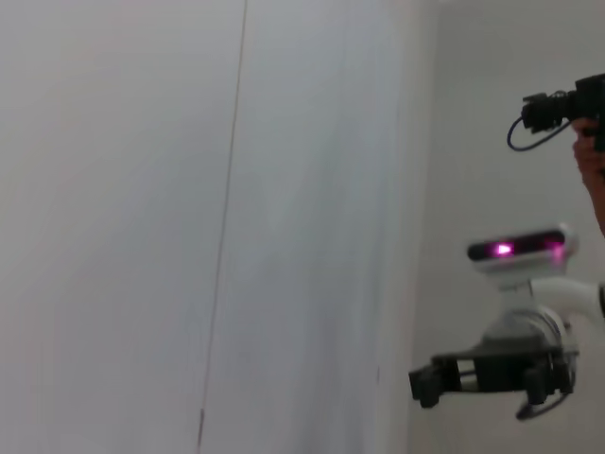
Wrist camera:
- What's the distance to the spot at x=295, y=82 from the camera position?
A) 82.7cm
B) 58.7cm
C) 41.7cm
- A
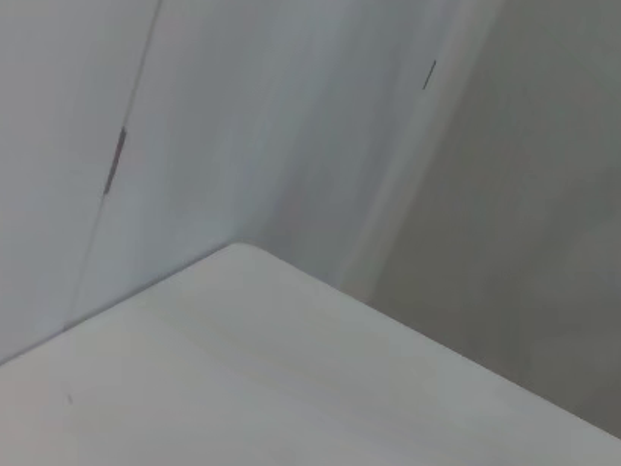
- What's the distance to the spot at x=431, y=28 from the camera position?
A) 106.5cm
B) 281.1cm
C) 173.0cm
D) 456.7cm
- A
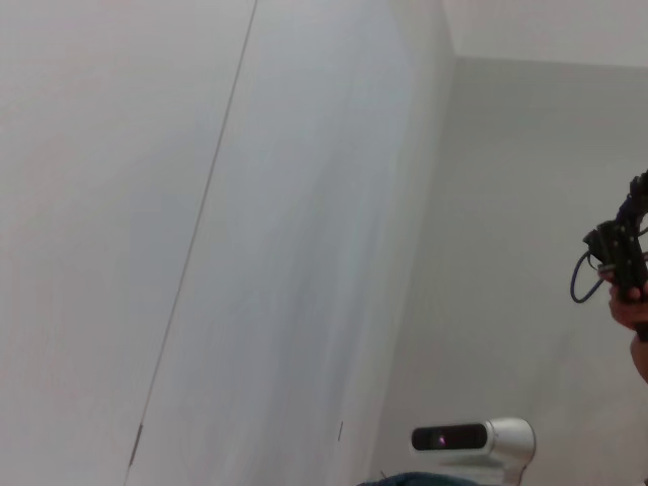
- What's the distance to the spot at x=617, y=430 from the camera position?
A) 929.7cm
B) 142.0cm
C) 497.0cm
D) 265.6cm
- B
